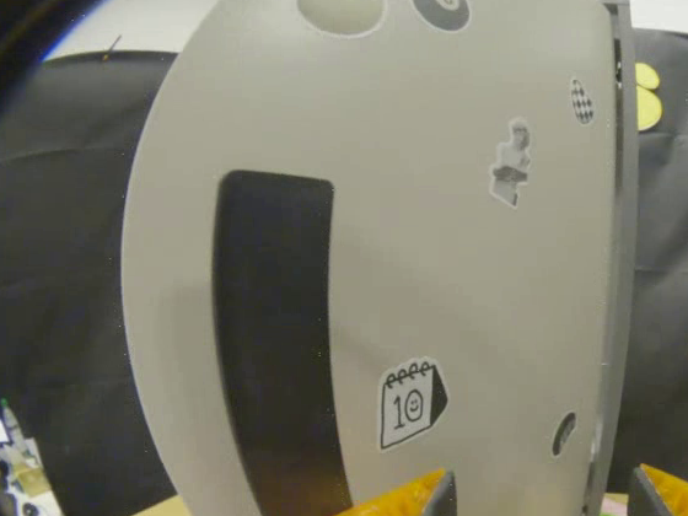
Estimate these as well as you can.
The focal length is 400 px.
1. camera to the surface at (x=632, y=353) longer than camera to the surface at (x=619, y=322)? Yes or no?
yes
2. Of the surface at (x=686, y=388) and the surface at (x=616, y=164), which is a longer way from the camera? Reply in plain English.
As for the surface at (x=686, y=388) and the surface at (x=616, y=164), the farther away is the surface at (x=686, y=388).
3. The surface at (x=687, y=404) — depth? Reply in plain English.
From the lens, the surface at (x=687, y=404) is about 23.4 inches away.
